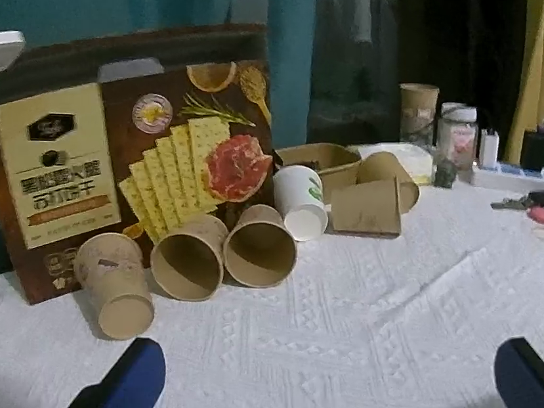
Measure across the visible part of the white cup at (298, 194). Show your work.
Actual size ~ 10.4 cm
Endpoints: (293, 165), (306, 241)
Size in pixels = sqrt((306 - 293)**2 + (241 - 165)**2) = 77 px
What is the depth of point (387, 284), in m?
0.425
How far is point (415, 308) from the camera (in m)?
0.388
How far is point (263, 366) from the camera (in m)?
0.318
